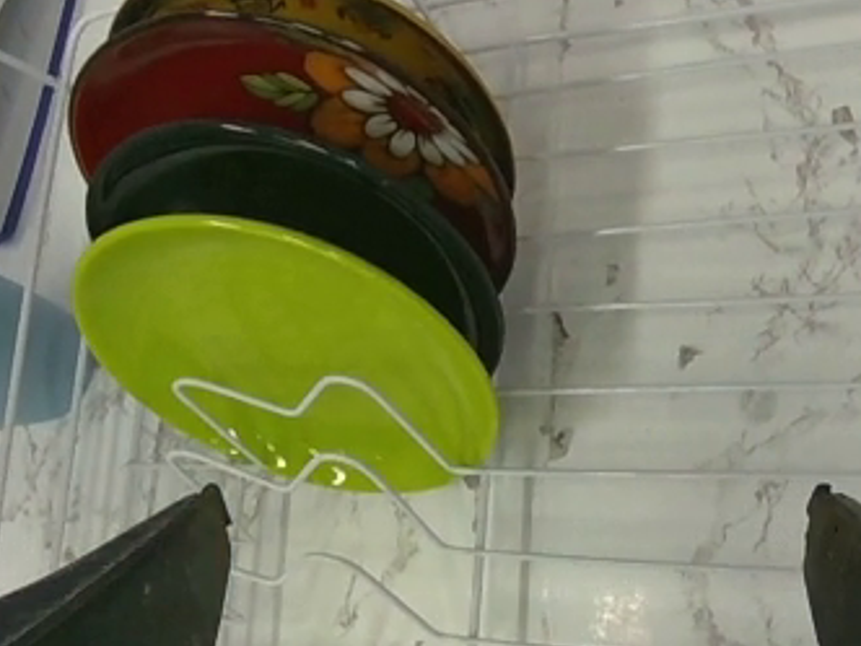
Query: To push the lime-green plate at 252,310 off the farther of the photo's left and right edges, which side of it do I poke, left or right? Format: JSON
Result: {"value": "left"}
Query: If a crop mistakenly cut the part of the red flowered bowl at 195,66 out of the photo, which half was removed, right or left? Format: JSON
Result: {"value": "left"}
